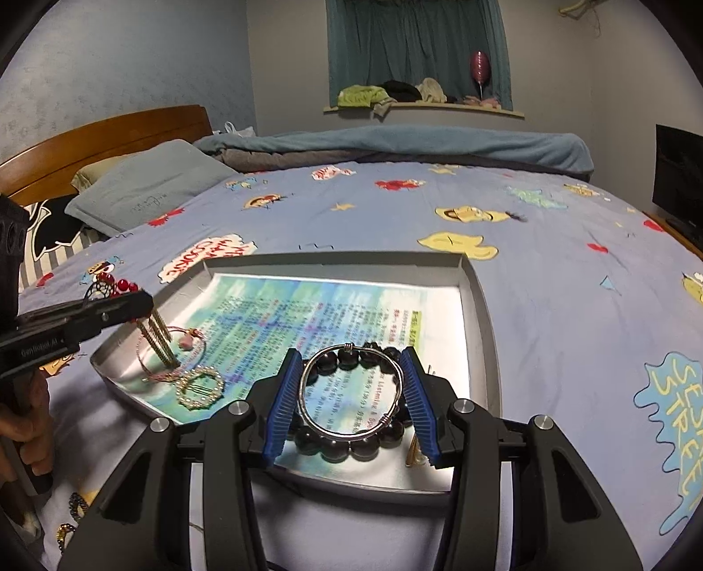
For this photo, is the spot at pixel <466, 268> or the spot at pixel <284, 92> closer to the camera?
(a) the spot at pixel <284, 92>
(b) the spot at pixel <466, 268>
(b)
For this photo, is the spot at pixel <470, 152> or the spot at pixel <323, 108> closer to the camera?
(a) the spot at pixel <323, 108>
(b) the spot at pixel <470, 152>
(b)
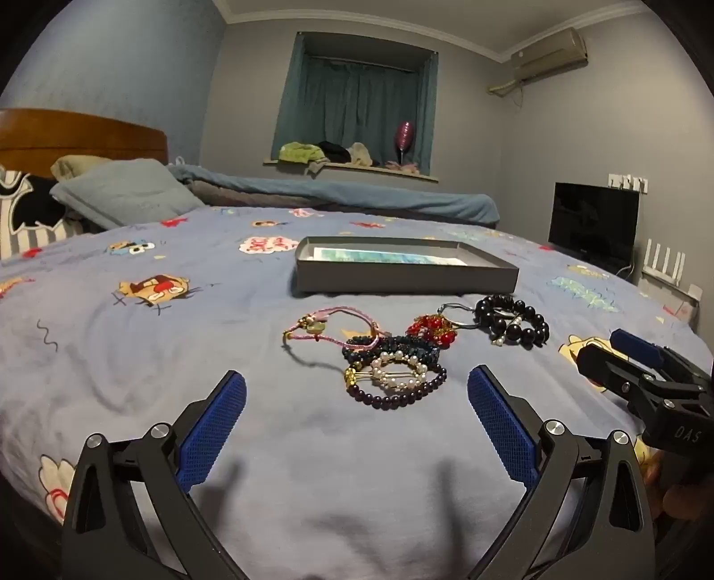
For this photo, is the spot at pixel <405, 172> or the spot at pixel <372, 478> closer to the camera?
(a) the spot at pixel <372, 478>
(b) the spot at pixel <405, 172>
(a)
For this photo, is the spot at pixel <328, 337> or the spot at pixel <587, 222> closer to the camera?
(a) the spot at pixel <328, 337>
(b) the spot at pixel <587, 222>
(a)
